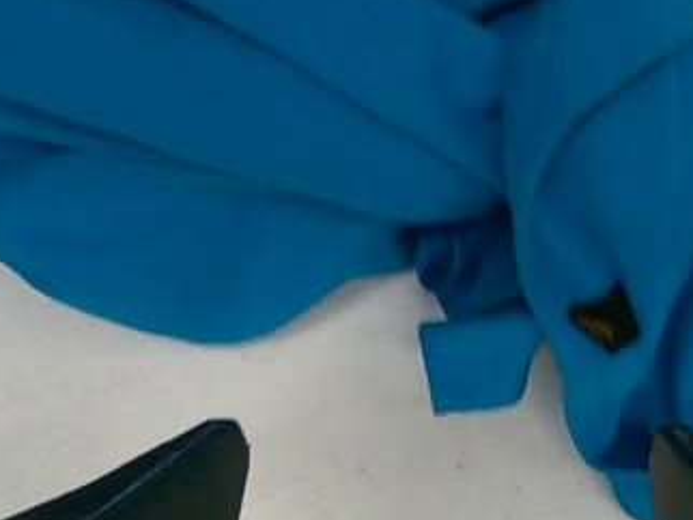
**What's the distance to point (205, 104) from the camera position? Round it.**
About 8in

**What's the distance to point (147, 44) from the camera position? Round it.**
About 8in

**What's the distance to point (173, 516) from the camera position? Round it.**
About 5in

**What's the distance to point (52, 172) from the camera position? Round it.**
About 8in

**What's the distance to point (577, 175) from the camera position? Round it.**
About 8in

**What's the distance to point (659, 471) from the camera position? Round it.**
About 5in

